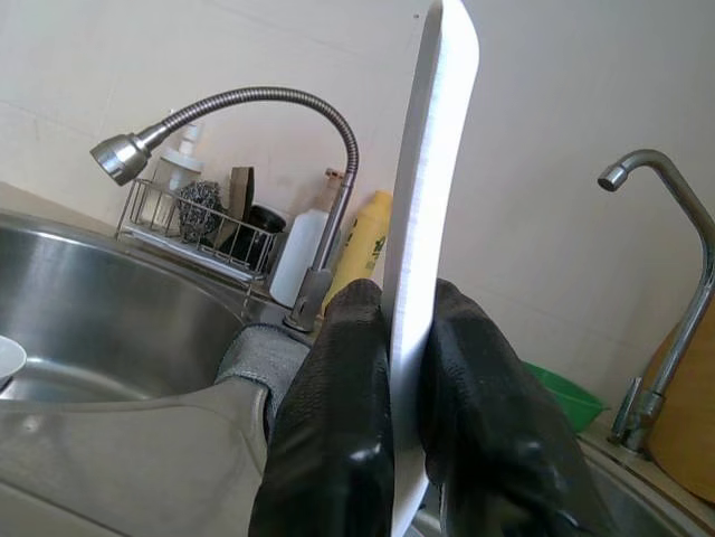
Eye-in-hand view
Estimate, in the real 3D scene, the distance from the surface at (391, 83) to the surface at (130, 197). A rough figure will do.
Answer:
38 centimeters
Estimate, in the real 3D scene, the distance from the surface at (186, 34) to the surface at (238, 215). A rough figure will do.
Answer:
29 centimeters
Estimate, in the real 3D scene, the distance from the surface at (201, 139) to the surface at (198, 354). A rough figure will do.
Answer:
30 centimeters
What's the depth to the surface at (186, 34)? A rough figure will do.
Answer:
64 centimeters
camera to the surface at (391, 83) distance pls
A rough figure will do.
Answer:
63 centimeters
